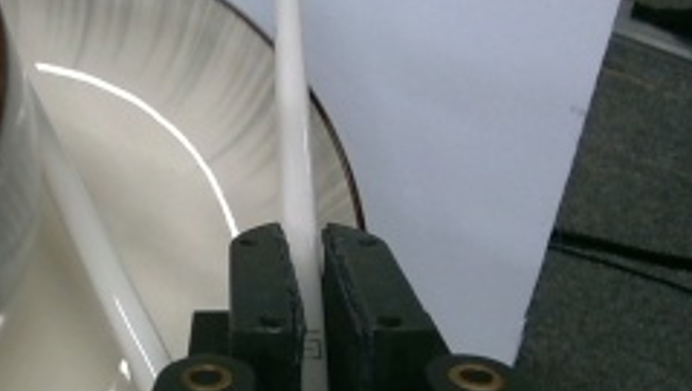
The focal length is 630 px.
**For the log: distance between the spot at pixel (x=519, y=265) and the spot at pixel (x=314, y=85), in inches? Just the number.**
2.8

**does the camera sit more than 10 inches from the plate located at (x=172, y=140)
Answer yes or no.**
no

